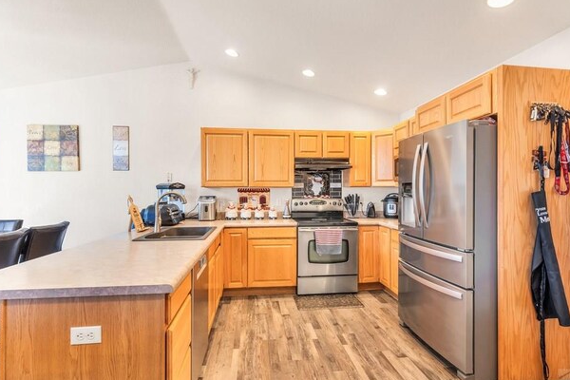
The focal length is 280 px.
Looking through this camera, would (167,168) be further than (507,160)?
Yes

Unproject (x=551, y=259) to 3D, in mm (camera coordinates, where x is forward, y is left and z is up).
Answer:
(1657, -1619, -424)

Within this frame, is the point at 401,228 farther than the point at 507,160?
Yes

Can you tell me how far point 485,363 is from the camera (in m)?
1.78

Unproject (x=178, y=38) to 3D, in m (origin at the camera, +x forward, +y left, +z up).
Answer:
(3.21, 1.21, 1.72)

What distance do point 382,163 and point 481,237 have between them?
197 cm

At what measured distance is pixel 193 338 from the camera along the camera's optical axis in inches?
63.9

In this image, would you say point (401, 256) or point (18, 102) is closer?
point (401, 256)

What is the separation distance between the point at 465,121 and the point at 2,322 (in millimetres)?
2497

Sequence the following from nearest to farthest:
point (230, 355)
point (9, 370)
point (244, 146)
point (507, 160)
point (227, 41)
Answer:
point (9, 370)
point (507, 160)
point (230, 355)
point (227, 41)
point (244, 146)

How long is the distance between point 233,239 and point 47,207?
8.27 ft

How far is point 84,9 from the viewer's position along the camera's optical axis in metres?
2.50

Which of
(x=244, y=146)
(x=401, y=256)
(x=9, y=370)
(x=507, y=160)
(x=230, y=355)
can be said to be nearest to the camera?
(x=9, y=370)

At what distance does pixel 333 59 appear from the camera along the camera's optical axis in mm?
2927

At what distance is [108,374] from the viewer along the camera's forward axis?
1086 millimetres

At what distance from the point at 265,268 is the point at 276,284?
235mm

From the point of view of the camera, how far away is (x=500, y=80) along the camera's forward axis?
173 centimetres

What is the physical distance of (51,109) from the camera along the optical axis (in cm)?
370

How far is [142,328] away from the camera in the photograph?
110 cm

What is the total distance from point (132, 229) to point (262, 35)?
2255 mm

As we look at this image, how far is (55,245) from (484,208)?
11.0 feet

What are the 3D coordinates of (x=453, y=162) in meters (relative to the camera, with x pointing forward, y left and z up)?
(1.86, -1.14, 0.18)

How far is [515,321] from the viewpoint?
1.74m
